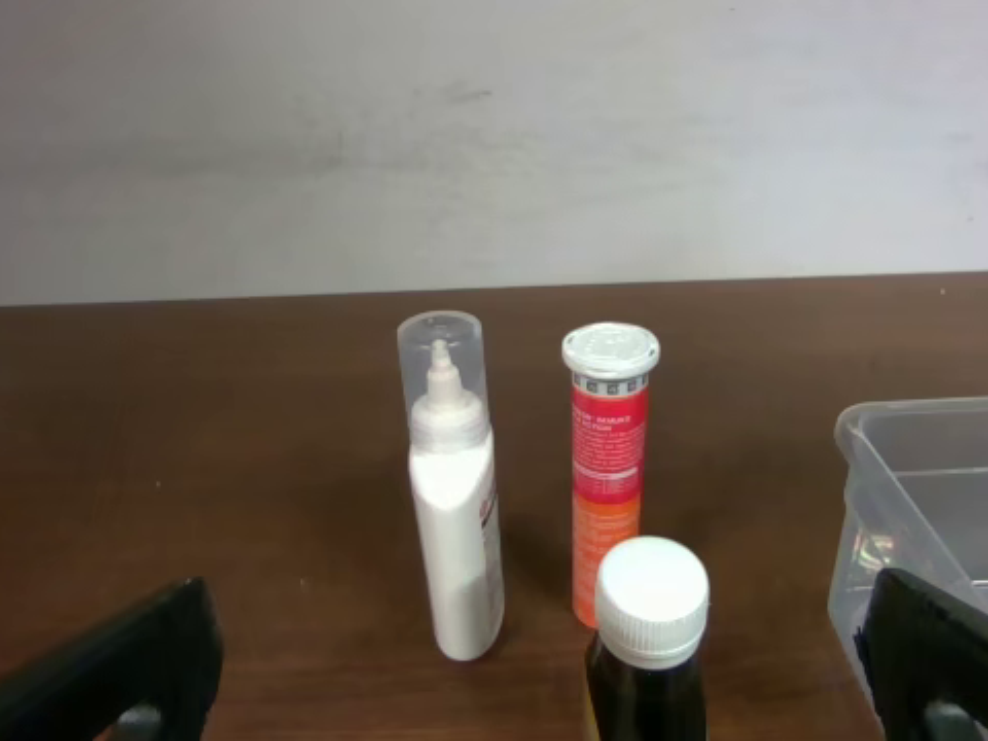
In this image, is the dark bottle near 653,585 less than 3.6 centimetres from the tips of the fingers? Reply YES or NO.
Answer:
NO
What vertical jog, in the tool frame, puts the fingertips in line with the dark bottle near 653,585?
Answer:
down 5.5 centimetres
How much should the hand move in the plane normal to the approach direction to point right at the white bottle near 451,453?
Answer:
left 3.4 centimetres, down 6.2 centimetres
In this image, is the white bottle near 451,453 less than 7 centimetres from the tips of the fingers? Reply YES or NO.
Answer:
NO
